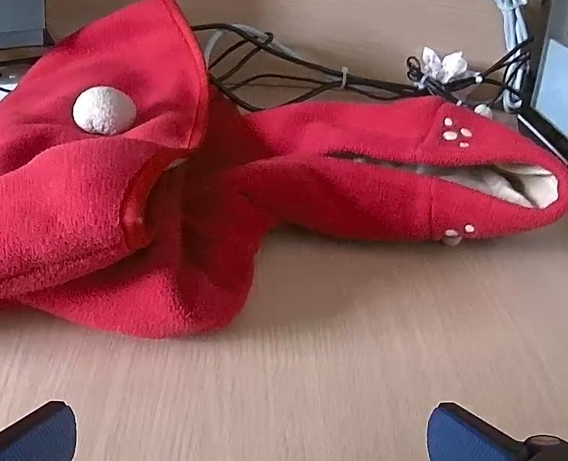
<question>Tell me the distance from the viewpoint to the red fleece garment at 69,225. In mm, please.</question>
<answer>Approximately 244 mm.</answer>
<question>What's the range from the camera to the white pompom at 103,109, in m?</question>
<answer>Roughly 0.382 m.</answer>
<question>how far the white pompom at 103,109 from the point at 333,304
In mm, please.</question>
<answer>Close to 223 mm.</answer>
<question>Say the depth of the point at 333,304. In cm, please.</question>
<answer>It's 31.8 cm away.</answer>
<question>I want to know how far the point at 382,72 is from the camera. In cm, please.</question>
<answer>I'd say 60.2 cm.</answer>
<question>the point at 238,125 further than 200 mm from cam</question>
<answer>yep</answer>
